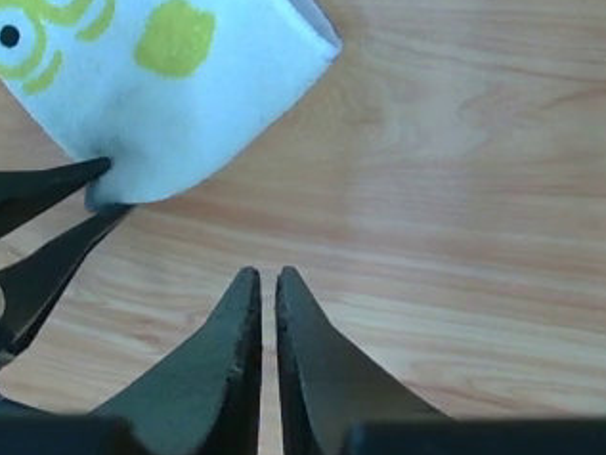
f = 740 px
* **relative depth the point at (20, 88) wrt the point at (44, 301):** 6 centimeters
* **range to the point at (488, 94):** 24 centimeters
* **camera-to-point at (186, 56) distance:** 27 centimeters
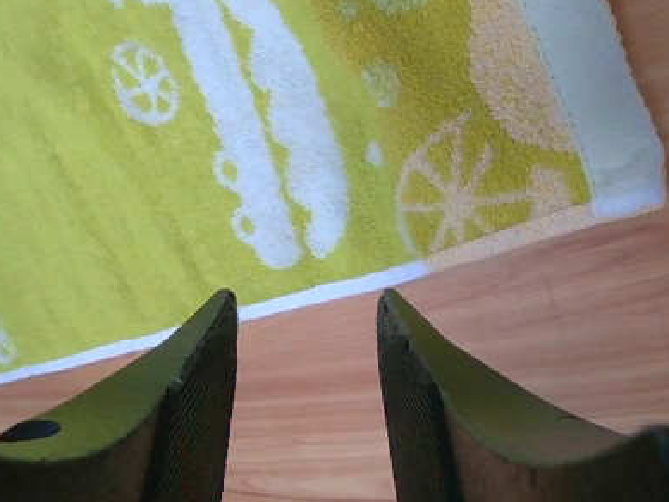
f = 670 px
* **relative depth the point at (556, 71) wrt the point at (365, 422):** -9 centimeters
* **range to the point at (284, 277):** 25 centimeters
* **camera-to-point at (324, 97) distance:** 22 centimeters
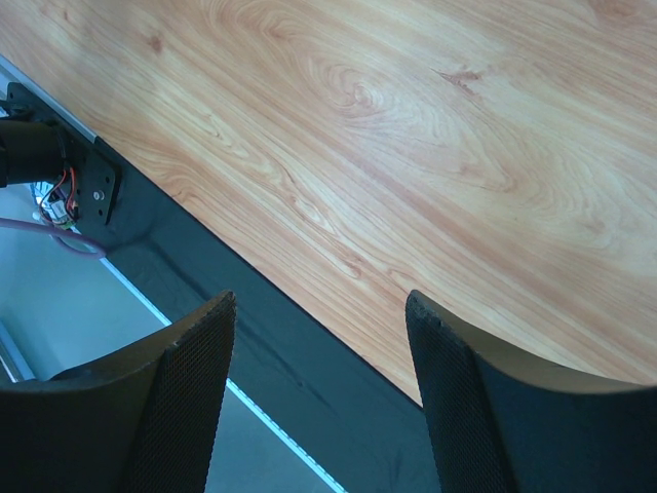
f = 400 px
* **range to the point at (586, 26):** 20 centimeters
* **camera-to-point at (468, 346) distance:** 9 centimeters
